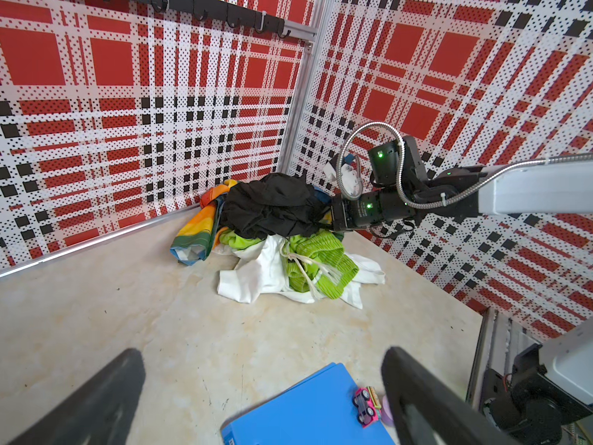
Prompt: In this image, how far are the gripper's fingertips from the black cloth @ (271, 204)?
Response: 42.9 centimetres

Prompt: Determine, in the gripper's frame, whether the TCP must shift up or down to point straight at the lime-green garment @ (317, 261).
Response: down

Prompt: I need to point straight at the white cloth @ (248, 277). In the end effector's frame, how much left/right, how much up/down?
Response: left by 2.3 centimetres and down by 24.7 centimetres

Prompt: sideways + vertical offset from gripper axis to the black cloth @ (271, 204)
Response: right by 2.6 centimetres and down by 11.6 centimetres

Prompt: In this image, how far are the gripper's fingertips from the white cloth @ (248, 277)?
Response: 43.4 centimetres

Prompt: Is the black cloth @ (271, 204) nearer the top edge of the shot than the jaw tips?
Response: yes

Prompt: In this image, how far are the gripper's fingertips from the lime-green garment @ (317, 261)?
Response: 43.4 centimetres

